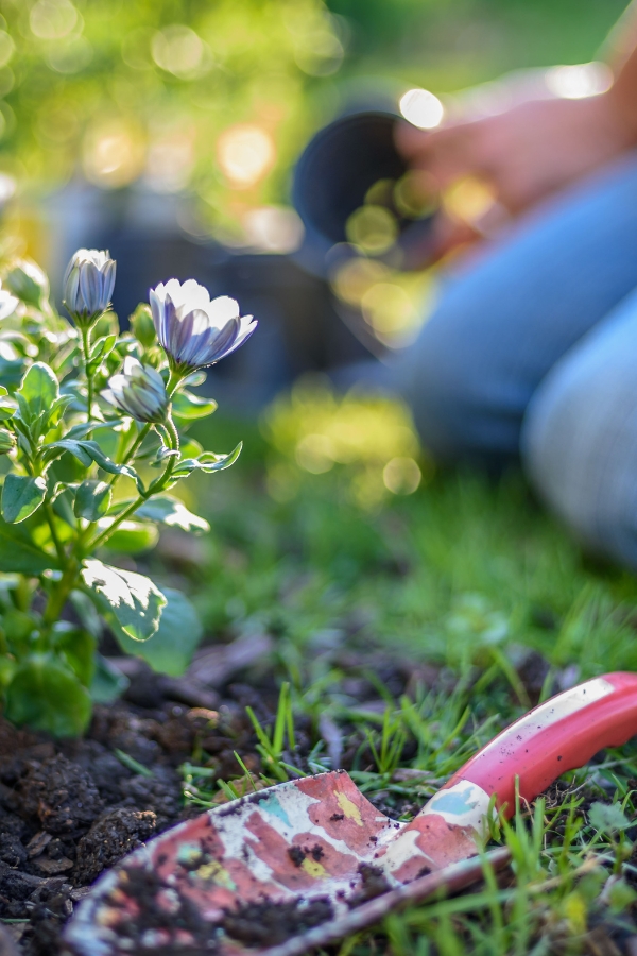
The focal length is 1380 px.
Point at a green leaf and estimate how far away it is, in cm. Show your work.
Location: (88, 456)
Opposite edges: (49, 444), (136, 474)
Apparent span = √((136 − 49)² + (474 − 444)²) = 92 px
True span ≈ 3.3 cm
Distance = focal length × true span ÷ apparent span = 1380 × 3.3 ÷ 92 = 49.5 cm
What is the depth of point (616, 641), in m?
0.68
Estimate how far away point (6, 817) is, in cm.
53.2
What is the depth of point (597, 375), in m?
0.73
